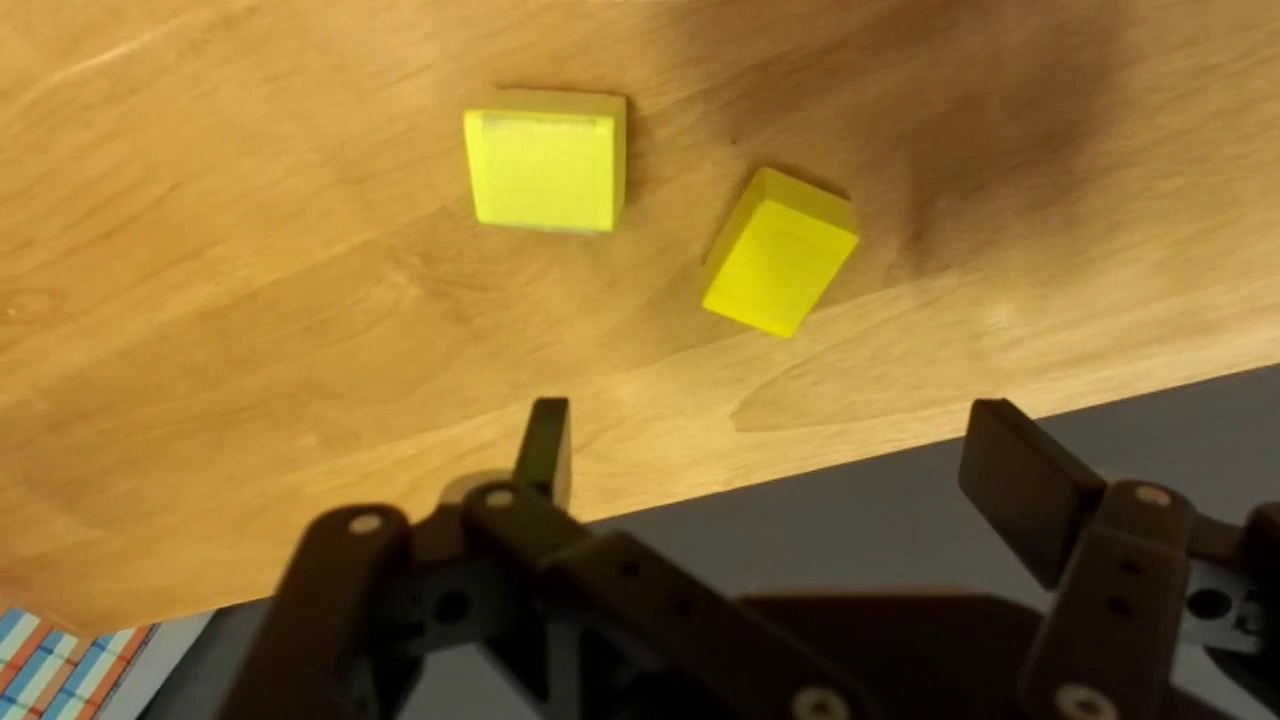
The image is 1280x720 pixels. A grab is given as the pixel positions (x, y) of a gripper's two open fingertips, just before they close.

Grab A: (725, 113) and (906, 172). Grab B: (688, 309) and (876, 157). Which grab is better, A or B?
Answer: B

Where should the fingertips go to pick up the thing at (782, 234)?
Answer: [[688, 207], [856, 272]]

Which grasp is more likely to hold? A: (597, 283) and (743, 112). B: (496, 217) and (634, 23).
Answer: B

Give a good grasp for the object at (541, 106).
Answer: [[452, 128], [671, 141]]

